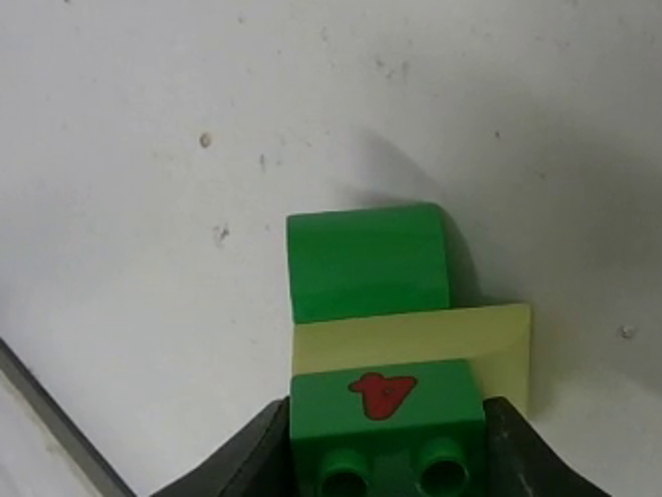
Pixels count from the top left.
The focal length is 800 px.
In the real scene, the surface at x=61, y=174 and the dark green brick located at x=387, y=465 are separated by 21.3 cm, point to point.
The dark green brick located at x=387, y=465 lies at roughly 12.8 cm from the camera.
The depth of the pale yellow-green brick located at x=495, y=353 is 14.7 cm.
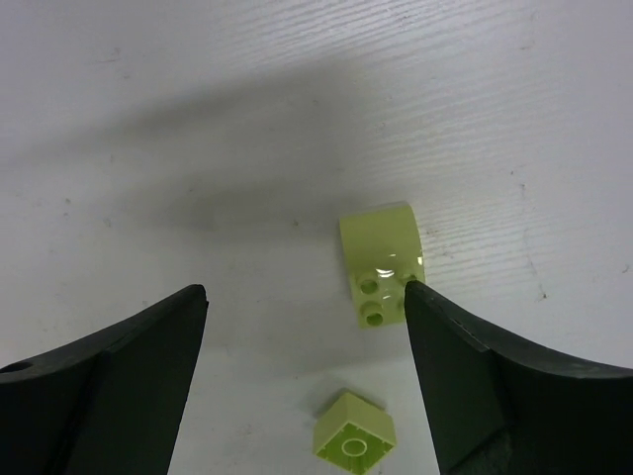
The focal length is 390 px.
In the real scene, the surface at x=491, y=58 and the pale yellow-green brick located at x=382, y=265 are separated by 9.0 cm, point to point.
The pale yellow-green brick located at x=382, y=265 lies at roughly 16.4 cm from the camera.
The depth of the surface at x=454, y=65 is 14.7 cm.
